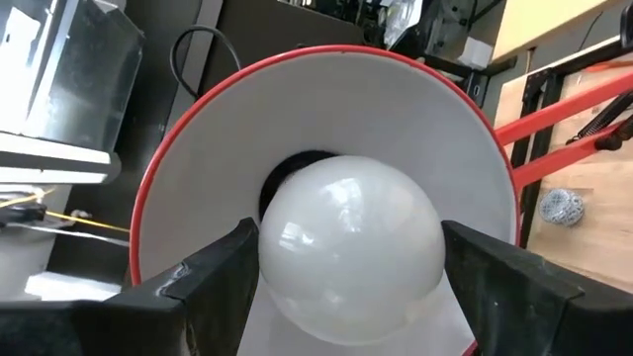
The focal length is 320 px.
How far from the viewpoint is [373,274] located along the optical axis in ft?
0.276

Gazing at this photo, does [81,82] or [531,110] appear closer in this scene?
[531,110]

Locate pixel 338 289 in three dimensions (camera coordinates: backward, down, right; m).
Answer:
(-0.084, 0.029, 0.004)

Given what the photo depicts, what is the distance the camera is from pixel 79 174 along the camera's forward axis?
1869 mm

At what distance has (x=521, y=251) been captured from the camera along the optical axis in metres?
0.079

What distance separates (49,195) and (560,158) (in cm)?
379.0

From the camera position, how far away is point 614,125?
222 mm

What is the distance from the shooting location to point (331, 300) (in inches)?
3.32

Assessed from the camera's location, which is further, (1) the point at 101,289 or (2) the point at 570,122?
(1) the point at 101,289

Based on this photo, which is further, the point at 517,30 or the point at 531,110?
the point at 517,30

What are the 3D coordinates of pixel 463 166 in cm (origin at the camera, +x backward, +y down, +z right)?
(-13.9, -0.5, 6.1)

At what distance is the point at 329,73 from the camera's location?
0.404ft

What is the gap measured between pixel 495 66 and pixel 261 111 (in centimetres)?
261.2

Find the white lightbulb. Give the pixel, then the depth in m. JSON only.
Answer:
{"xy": [352, 237], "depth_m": 0.086}

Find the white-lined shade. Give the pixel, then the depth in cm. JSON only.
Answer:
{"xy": [434, 129], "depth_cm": 13.7}

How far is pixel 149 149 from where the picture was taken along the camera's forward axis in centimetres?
328.6

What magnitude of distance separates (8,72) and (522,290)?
2.525 meters

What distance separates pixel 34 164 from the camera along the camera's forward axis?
1488mm

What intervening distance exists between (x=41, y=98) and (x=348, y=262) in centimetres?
271.2
